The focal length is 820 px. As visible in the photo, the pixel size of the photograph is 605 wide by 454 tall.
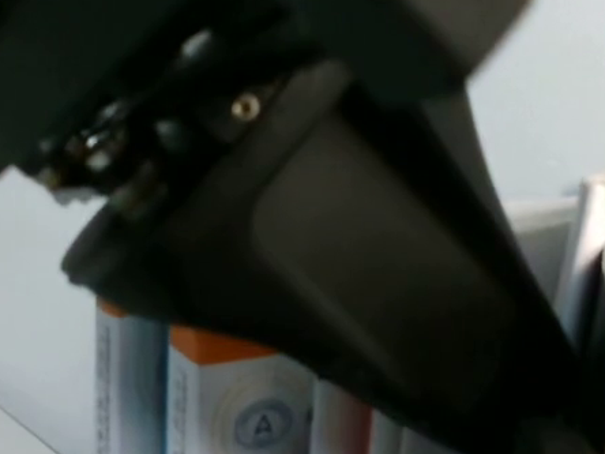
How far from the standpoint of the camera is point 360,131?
106 mm

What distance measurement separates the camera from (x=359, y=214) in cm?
10.8

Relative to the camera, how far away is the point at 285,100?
0.313 feet

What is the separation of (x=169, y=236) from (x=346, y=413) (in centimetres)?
7.3

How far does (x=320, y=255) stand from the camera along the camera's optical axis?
10.7 cm

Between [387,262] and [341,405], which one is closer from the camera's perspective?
[387,262]

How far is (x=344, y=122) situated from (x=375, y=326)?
28 mm

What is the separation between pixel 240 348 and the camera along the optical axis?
157 mm

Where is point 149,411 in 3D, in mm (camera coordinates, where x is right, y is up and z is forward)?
(-34, -41, 182)

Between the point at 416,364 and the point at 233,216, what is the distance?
0.036 meters

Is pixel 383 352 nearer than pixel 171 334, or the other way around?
pixel 383 352

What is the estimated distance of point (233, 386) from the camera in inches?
6.25

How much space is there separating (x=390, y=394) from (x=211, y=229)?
0.037 meters

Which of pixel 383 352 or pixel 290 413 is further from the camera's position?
pixel 290 413

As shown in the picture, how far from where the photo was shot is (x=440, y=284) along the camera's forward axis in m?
0.115

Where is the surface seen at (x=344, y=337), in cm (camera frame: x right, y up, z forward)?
(0.6, -1.5, 10.9)

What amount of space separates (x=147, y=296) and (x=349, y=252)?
1.06 inches

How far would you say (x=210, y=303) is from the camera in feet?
0.345

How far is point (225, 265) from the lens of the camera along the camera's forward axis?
103 mm

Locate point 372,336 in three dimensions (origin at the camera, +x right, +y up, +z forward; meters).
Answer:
(0.010, -0.015, 0.112)
